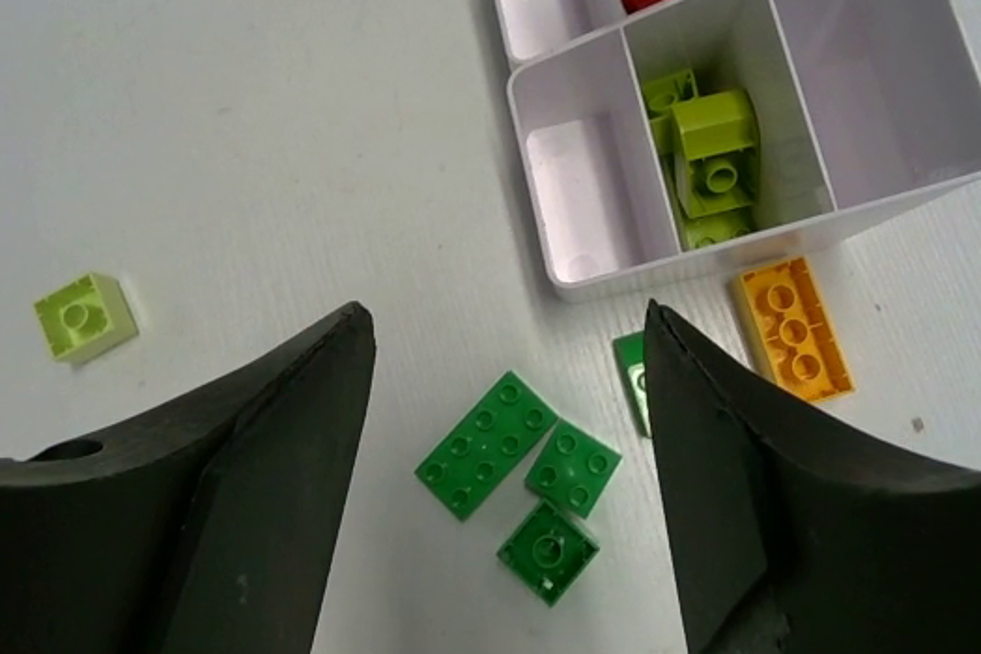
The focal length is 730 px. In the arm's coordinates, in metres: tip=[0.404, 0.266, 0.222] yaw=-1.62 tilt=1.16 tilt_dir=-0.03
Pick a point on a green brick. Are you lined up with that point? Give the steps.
Green brick: at (511, 417)
Where the gripper would land if lowered straight down: (534, 390)
Gap right in the picture ≈ -0.010 m
Gap up in the picture ≈ -0.013 m
Picture right, in the arm's axes = (cos(yaw), sin(yaw)) = (cos(-1.62), sin(-1.62)) = (-0.049, -0.999)
Picture up, in the arm's axes = (-sin(yaw), cos(yaw)) = (0.999, -0.049)
Move = gap right * picture right + gap up * picture up = -0.010 * (-0.049, -0.999) + (-0.013) * (0.999, -0.049) = (-0.012, 0.011) m
New position = tip + move = (0.404, 0.266) + (-0.012, 0.011) = (0.392, 0.277) m
Length of the move = sqrt((-0.012)^2 + 0.011^2) = 0.016 m
Lined up (within 0.02 m)? 0.016 < 0.02, so yes
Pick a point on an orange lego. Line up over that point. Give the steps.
Orange lego: at (781, 309)
Where the gripper would land if lowered straight down: (534, 390)
Gap right in the picture ≈ 0.113 m
Gap up in the picture ≈ 0.037 m
Picture right, in the arm's axes = (cos(yaw), sin(yaw)) = (cos(-1.62), sin(-1.62)) = (-0.049, -0.999)
Picture up, in the arm's axes = (-sin(yaw), cos(yaw)) = (0.999, -0.049)
Move = gap right * picture right + gap up * picture up = 0.113 * (-0.049, -0.999) + 0.037 * (0.999, -0.049) = (0.031, -0.115) m
New position = tip + move = (0.404, 0.266) + (0.031, -0.115) = (0.435, 0.151) m
Length of the move = sqrt(0.031^2 + (-0.115)^2) = 0.119 m
Lined up before moving (within 0.02 m)? 0.119 >= 0.02, so no
